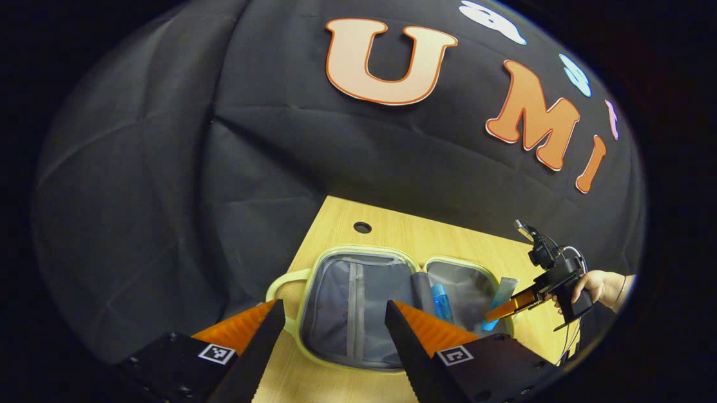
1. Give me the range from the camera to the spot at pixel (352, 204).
about 772 millimetres
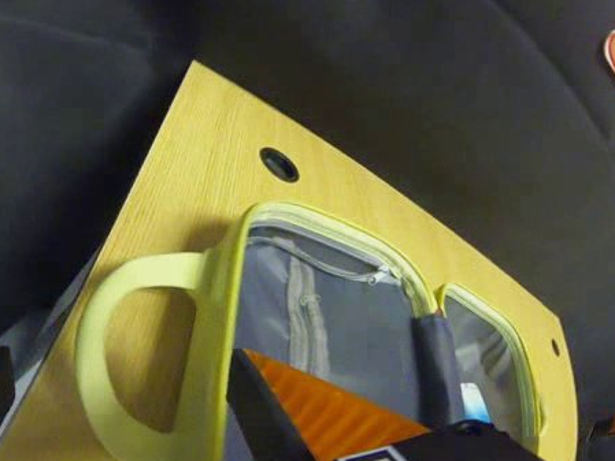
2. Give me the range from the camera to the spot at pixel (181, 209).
about 351 millimetres
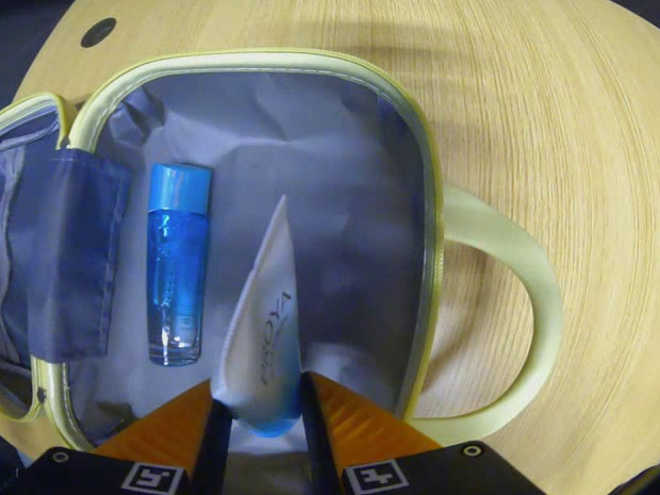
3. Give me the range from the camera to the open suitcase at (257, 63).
about 154 millimetres
